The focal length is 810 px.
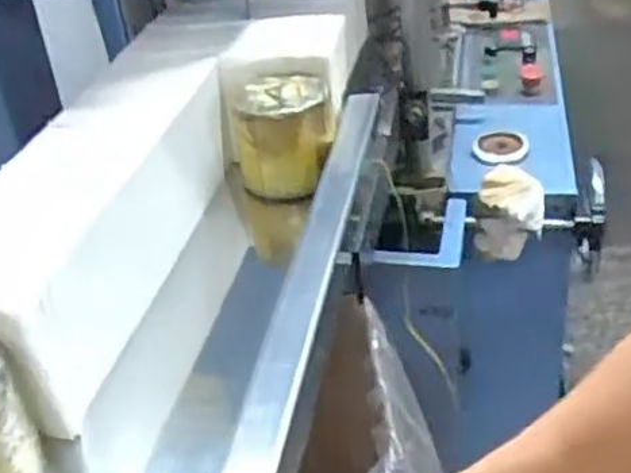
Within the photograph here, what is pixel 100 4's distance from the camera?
906 mm

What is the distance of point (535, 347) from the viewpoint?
1186 millimetres

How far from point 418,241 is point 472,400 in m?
0.307

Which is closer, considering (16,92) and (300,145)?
(300,145)

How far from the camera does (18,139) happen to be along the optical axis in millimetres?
1018

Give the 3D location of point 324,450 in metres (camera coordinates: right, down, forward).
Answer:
(0.011, 0.238, 0.899)

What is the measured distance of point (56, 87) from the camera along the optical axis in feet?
3.276

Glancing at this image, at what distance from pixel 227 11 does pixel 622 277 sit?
162.9 centimetres

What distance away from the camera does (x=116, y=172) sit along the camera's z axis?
0.746 meters

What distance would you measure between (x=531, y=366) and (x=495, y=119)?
39.0 cm

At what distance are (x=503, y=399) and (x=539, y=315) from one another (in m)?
0.147

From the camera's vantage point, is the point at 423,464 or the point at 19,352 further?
the point at 423,464

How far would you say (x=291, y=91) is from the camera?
2.516 ft

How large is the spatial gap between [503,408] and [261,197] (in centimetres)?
61.8

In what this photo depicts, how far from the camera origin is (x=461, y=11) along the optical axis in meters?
1.567

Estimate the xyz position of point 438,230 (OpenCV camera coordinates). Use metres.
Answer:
(0.164, -0.008, 1.072)

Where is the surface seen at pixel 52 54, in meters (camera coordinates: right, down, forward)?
(-0.314, -0.217, 0.961)

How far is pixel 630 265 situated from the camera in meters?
2.226

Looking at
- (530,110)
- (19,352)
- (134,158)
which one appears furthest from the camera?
(530,110)

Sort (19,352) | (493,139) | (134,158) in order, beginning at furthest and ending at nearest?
(493,139), (134,158), (19,352)

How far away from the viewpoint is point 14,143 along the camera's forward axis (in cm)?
101.8

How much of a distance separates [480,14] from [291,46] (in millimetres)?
768

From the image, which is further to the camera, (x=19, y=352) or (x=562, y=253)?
(x=562, y=253)
